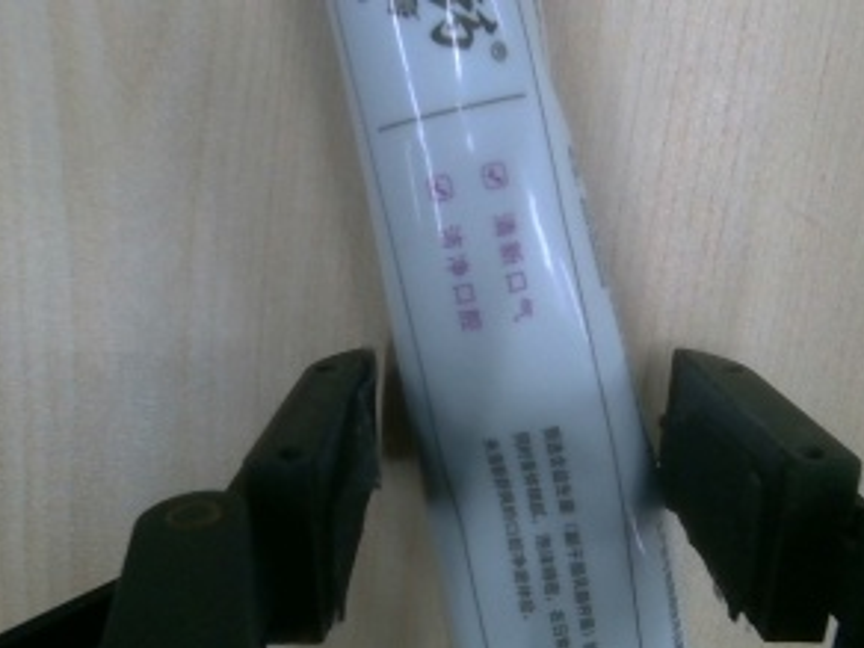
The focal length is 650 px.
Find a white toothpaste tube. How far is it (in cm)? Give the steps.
Pixel: (504, 297)
Edges: (400, 376), (618, 334)
Apparent size = √((618 - 400)² + (376 - 334)²) = 222 px
Real size ≈ 3.1 cm
Distance from the camera = focal length · real size / apparent size = 650 · 3.1 / 222 = 9.1 cm
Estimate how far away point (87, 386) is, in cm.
11.8
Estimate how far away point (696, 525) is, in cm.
8.4
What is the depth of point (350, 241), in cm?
11.1
